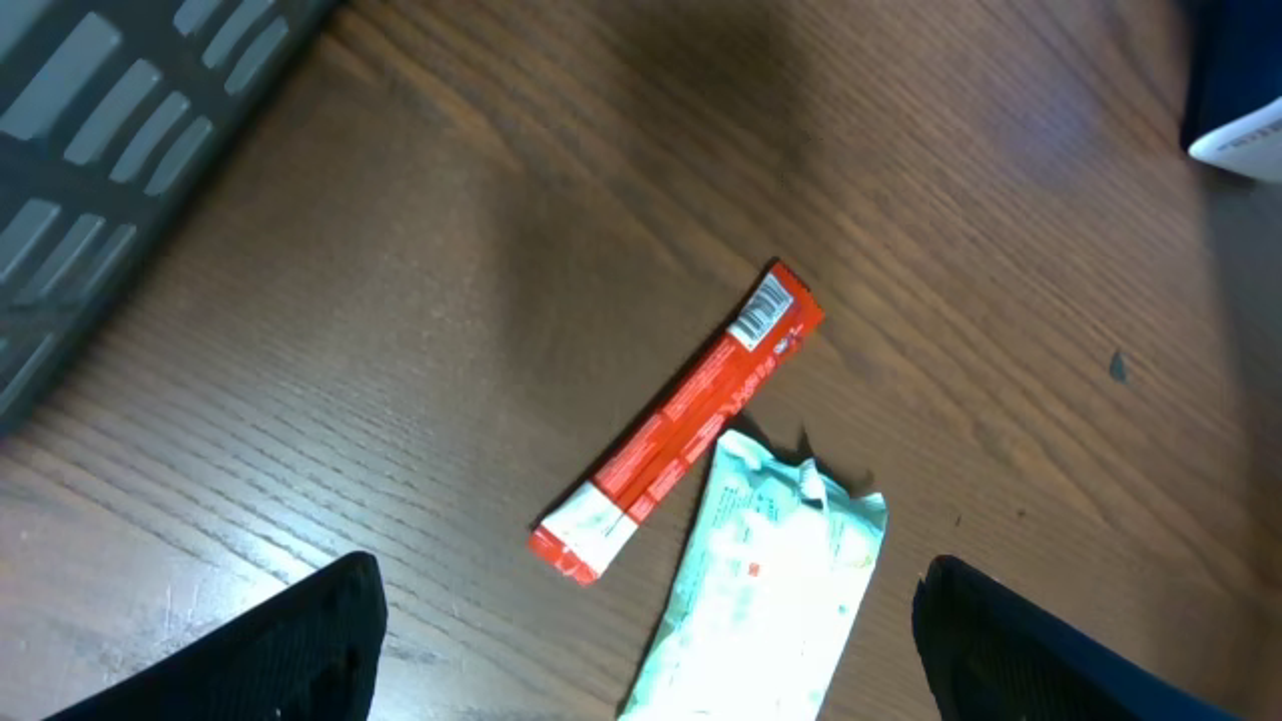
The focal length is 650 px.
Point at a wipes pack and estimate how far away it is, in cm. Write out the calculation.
Position in the image: (786, 539)
Opposite edges: (677, 574), (847, 634)
Size in pixels = √((847 - 677)² + (634 - 574)²) = 180 px
True size ≈ 7.2 cm
Depth = focal length · true size / size in pixels = 650 · 7.2 / 180 = 26.0 cm
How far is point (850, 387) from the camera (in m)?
0.297
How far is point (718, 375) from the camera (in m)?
0.265
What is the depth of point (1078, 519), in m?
0.334
